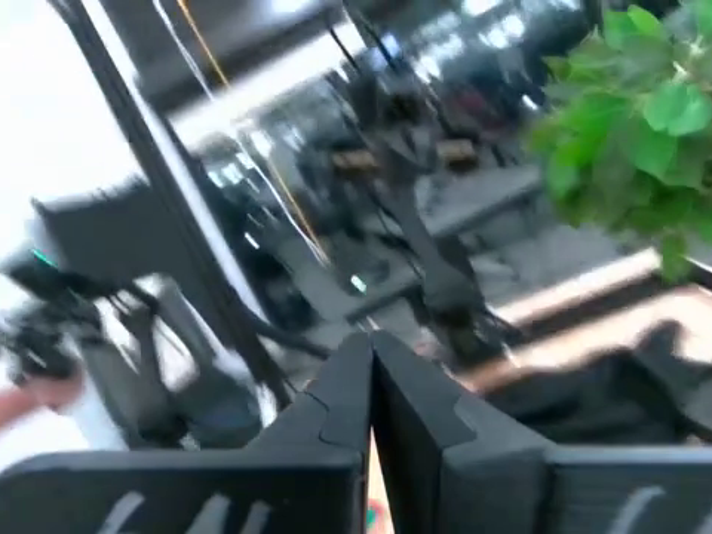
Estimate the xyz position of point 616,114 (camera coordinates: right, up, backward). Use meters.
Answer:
(0.156, 0.092, -0.297)

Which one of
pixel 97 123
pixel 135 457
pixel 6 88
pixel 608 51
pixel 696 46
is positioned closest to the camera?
pixel 135 457

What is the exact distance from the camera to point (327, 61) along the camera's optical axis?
3667 millimetres

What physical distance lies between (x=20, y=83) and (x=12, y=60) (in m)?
0.147

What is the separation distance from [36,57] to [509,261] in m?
3.553

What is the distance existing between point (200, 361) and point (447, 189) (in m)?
1.232

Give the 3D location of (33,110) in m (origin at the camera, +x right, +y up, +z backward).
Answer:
(-2.147, 1.042, -3.049)

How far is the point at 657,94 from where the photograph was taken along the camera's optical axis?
0.902ft

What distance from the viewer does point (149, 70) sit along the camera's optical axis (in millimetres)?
3776

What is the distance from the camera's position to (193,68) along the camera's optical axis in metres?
3.751

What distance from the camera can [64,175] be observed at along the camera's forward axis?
3.209 meters

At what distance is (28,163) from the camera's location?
3.022m

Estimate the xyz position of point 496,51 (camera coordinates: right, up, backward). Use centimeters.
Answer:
(103.0, 159.5, -360.5)

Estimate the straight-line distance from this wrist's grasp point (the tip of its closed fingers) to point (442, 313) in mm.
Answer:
728

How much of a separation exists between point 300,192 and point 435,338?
3.140 m

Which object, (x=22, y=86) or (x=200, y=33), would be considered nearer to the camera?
(x=22, y=86)

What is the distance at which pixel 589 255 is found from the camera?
10.302 feet

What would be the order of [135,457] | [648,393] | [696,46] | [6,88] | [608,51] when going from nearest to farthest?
[135,457] → [696,46] → [608,51] → [648,393] → [6,88]

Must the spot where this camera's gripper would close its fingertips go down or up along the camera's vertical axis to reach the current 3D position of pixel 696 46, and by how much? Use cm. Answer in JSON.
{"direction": "up", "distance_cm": 14.3}

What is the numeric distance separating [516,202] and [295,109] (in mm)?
2813

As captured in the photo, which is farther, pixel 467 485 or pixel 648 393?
pixel 648 393

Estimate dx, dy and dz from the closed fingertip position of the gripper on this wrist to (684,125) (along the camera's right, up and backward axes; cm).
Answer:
(17.2, 9.5, -15.7)

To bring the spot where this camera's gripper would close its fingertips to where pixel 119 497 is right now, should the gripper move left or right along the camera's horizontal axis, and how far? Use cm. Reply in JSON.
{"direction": "left", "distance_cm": 2.2}

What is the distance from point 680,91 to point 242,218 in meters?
3.937

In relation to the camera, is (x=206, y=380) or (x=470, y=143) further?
(x=206, y=380)

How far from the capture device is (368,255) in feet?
5.222

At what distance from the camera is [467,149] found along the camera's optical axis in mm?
592
